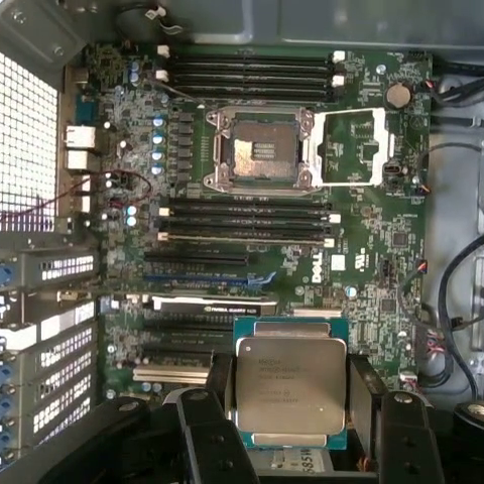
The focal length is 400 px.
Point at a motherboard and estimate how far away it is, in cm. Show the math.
Pixel: (260, 192)
Edge pixels: (97, 222), (423, 225)
Span in the image = sqrt((423 - 97)^2 + (225 - 222)^2) = 326 px
Real span: about 28.8 cm
Depth = focal length * real span / span in the image = 400 * 28.8 / 326 = 35.3 cm
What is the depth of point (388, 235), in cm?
35.1
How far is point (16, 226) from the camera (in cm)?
26.7
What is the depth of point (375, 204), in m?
0.35
